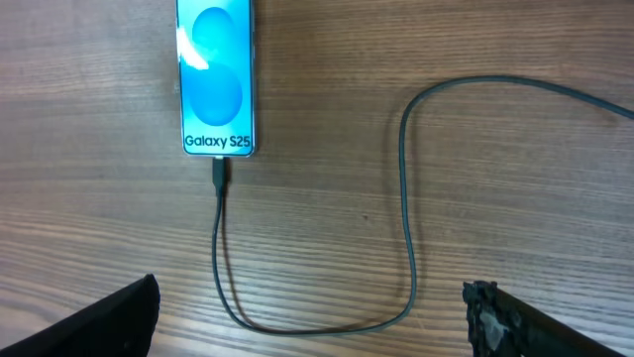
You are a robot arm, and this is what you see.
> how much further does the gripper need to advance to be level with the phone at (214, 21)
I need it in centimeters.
22 centimeters ahead.
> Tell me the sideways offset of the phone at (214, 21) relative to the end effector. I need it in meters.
0.08 meters to the left, more or less.
